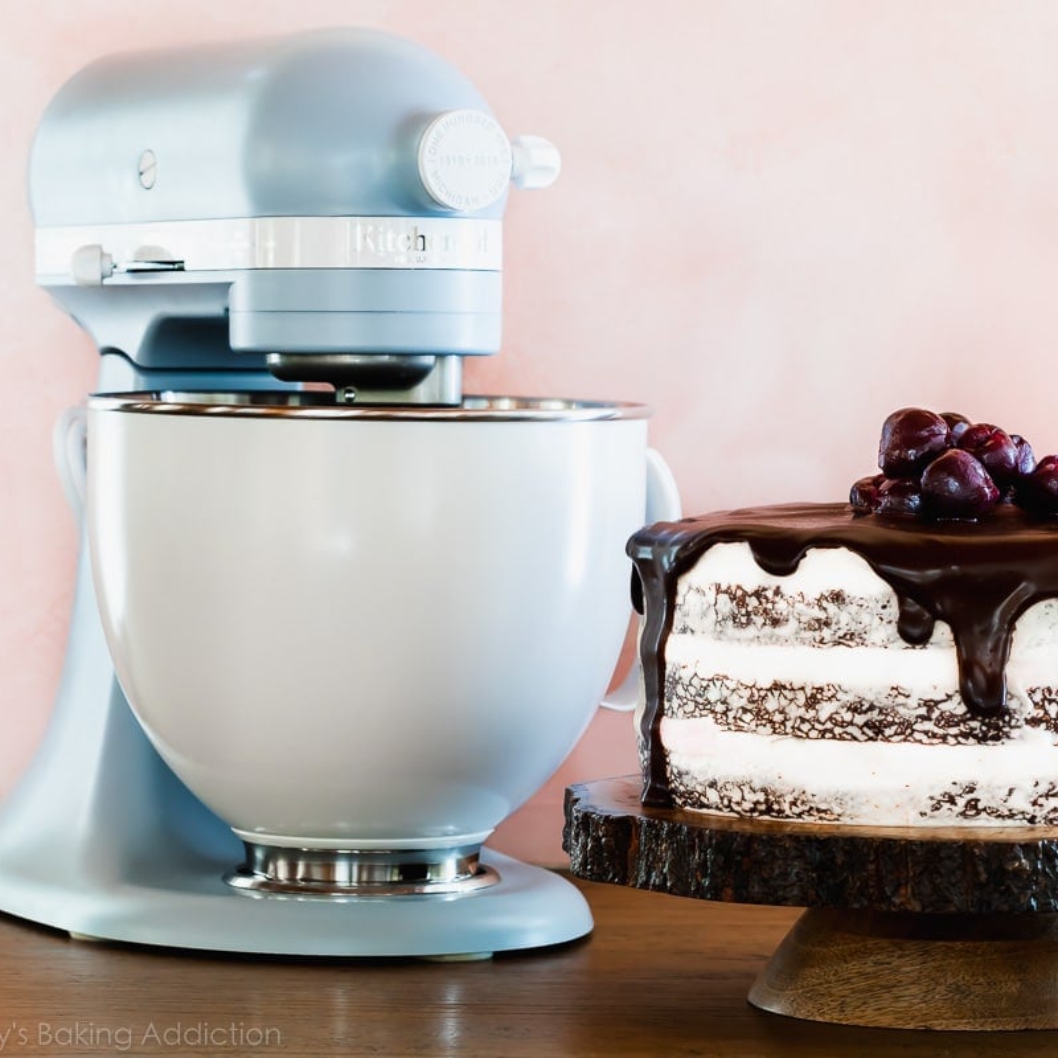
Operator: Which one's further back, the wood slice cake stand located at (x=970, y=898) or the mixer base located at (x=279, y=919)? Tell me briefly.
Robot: The mixer base, it's more distant.
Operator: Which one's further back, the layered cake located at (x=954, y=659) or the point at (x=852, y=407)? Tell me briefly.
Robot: The point at (x=852, y=407), it's more distant.
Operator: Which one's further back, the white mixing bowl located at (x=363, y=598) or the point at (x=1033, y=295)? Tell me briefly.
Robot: The point at (x=1033, y=295), it's more distant.
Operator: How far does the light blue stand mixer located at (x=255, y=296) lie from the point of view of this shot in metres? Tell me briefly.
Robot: That's 1.28 m.
